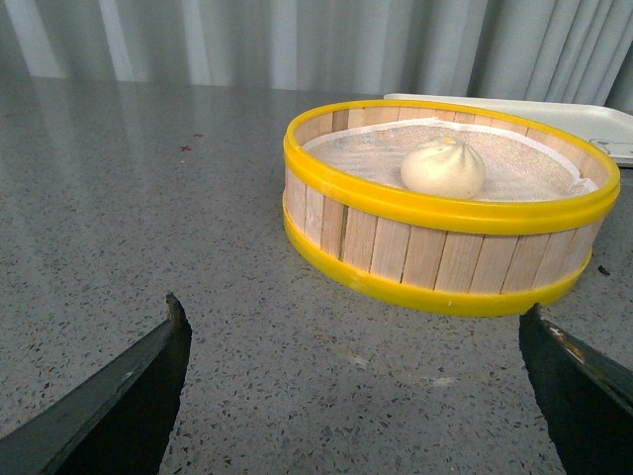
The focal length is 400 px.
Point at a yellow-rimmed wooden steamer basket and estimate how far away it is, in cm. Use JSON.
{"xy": [435, 252], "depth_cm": 19.9}
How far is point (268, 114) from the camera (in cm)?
58.1
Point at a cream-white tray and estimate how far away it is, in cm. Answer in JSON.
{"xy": [584, 119], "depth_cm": 64.4}
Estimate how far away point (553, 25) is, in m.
0.64
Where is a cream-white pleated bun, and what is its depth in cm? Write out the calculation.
Location: (444, 166)
Opposite edges: (403, 163), (485, 171)
Apparent size = sqrt((485 - 403)^2 + (171 - 163)^2) = 82 px
Actual size: about 5.6 cm
Distance = focal length * actual size / apparent size = 400 * 5.6 / 82 = 27.3 cm
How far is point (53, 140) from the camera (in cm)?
43.1
